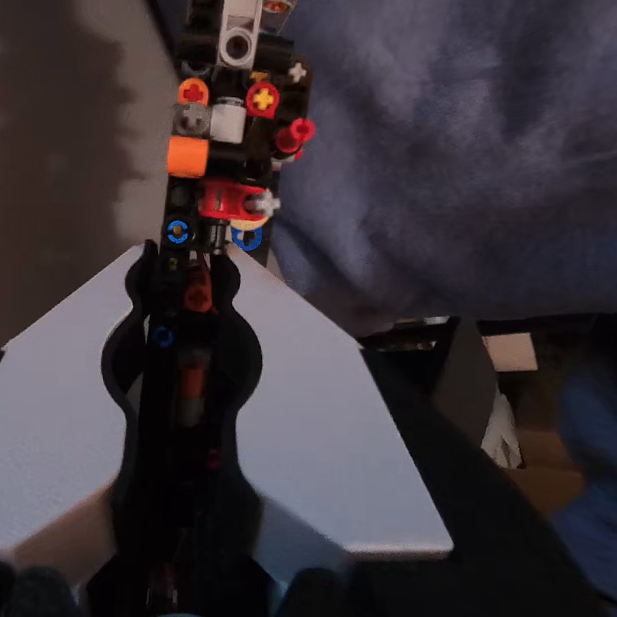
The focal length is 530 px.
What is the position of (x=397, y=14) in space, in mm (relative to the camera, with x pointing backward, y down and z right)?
(-233, -123, 34)

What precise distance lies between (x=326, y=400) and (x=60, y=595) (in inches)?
1.87

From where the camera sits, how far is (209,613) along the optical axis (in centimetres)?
11.4

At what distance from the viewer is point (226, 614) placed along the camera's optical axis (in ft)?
0.363

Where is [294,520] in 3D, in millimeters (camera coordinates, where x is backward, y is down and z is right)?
(-68, 27, -3)

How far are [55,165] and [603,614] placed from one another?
21.1cm

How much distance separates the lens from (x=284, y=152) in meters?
0.119

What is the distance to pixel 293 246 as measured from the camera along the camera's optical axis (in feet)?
1.109

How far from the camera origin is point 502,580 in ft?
0.220

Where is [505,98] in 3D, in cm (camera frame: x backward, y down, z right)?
(-24.4, -8.8, 7.7)

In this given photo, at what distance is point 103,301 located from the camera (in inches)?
3.93

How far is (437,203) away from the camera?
29.0 centimetres

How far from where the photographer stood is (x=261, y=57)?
0.377ft

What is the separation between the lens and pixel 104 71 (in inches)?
8.95
